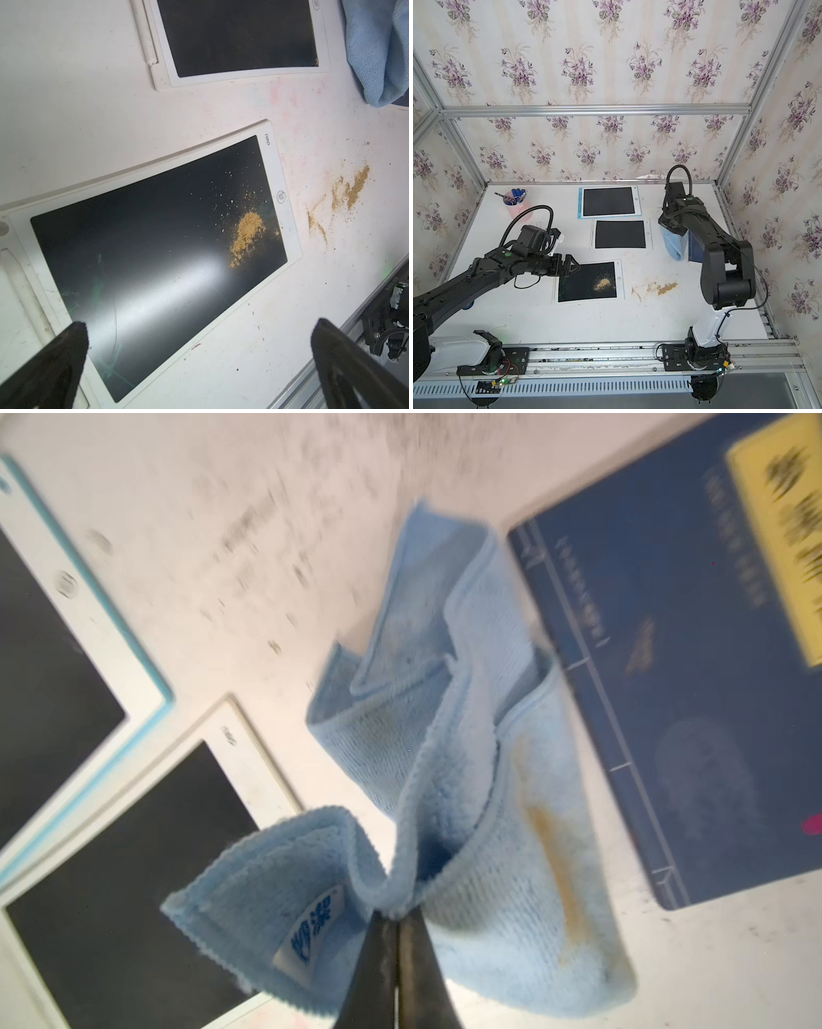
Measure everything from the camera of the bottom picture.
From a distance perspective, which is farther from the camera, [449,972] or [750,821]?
[750,821]

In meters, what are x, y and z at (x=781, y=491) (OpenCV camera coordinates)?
(0.152, -0.089, 0.152)

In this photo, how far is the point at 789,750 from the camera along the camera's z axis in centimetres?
16.1

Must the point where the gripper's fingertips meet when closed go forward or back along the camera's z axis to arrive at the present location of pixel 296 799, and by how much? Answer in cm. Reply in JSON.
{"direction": "forward", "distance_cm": 10.0}

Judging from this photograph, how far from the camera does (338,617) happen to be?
0.608 ft

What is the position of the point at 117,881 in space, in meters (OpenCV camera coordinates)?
(-0.190, 0.097, 0.212)

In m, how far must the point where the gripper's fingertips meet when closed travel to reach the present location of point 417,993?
0.032

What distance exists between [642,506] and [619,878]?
0.533ft

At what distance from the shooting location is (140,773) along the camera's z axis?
8.05 inches

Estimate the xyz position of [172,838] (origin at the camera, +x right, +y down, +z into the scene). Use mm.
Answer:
(-148, 68, 205)

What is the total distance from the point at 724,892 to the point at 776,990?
0.057 meters

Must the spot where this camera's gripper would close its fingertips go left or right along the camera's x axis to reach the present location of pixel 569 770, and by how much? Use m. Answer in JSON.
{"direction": "right", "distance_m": 0.080}

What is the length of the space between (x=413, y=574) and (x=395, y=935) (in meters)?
0.147

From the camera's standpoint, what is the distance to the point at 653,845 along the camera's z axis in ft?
0.573

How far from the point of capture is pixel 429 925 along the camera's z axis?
89 millimetres

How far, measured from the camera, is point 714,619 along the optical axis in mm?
159

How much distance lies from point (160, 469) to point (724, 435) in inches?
10.98

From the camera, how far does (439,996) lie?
0.209 feet

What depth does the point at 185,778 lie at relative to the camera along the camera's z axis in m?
0.201

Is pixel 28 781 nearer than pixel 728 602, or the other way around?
pixel 728 602

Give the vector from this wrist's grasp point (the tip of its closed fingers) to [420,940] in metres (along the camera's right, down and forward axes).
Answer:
(0.007, -0.005, -0.019)

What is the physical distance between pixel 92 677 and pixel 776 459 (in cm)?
36.0

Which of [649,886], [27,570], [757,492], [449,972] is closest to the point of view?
[449,972]

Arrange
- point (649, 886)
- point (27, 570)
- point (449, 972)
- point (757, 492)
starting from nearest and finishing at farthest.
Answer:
1. point (449, 972)
2. point (757, 492)
3. point (649, 886)
4. point (27, 570)

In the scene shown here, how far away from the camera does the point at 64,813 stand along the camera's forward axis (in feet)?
0.696

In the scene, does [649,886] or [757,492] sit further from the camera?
[649,886]

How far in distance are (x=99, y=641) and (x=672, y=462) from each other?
312 millimetres
